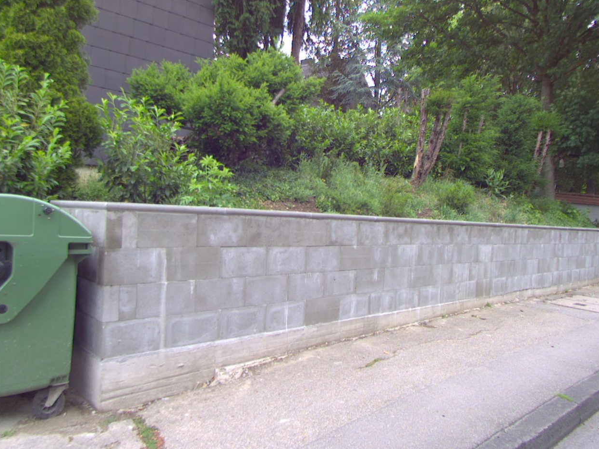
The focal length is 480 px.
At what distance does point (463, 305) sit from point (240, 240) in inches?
156

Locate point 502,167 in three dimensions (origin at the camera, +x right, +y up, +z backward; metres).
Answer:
(5.59, 1.50, -13.48)

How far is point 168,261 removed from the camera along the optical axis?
357 cm

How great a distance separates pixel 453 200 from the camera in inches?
376

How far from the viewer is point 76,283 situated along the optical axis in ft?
10.2

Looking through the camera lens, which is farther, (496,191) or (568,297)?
(496,191)

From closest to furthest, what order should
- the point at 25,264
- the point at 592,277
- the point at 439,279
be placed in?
the point at 25,264 → the point at 439,279 → the point at 592,277

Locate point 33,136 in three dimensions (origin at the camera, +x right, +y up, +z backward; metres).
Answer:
(-2.54, 0.81, -4.44)

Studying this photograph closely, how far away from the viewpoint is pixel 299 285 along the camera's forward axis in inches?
178

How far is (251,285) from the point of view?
163 inches

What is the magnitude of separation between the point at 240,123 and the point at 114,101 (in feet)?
5.75

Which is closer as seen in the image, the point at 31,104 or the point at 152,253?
the point at 152,253

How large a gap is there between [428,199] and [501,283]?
2.79 metres

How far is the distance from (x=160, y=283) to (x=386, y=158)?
9711mm

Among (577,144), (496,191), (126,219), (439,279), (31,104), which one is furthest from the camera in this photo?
(577,144)

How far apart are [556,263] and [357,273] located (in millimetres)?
5701

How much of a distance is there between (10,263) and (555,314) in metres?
6.79

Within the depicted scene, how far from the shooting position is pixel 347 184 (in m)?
7.93

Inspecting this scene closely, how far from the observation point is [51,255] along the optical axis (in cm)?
289

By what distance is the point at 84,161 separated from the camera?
16.5 ft

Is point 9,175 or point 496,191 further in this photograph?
point 496,191

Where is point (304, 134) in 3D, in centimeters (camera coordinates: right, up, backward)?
(9, 171, -945)

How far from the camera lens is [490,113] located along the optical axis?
12.7 meters
